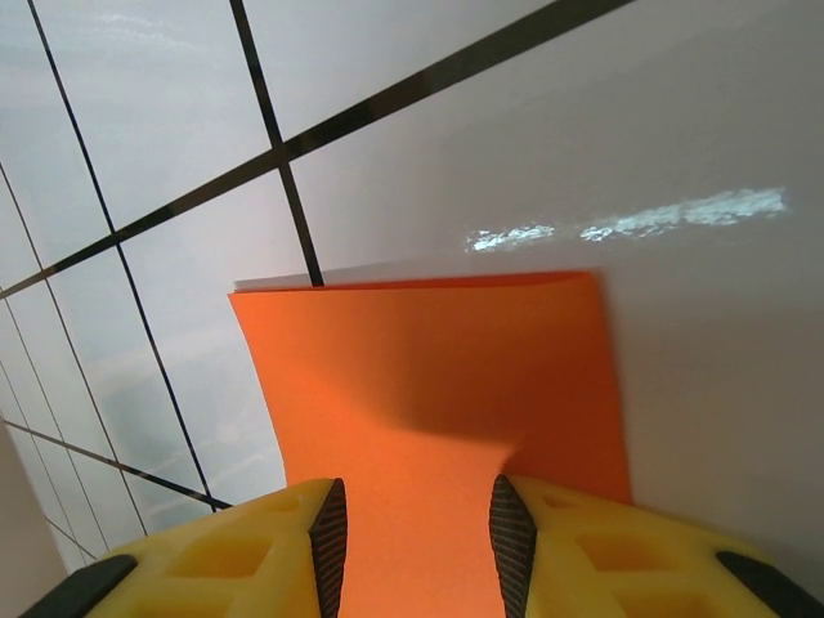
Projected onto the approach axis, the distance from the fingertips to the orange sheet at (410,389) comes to 1.2 cm.
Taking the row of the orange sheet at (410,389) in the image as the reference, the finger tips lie below it.
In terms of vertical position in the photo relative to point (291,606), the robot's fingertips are further up.
